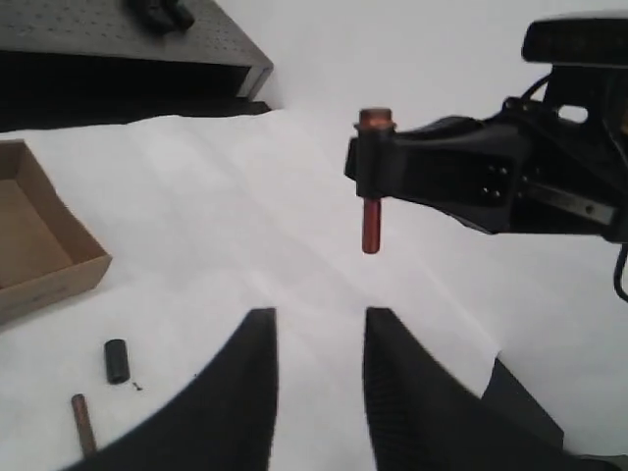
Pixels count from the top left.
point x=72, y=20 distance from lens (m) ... 0.617
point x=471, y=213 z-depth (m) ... 0.233
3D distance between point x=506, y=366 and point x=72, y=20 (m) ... 0.835
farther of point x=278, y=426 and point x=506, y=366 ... point x=506, y=366
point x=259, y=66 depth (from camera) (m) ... 0.870
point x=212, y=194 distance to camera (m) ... 0.643
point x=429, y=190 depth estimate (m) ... 0.228
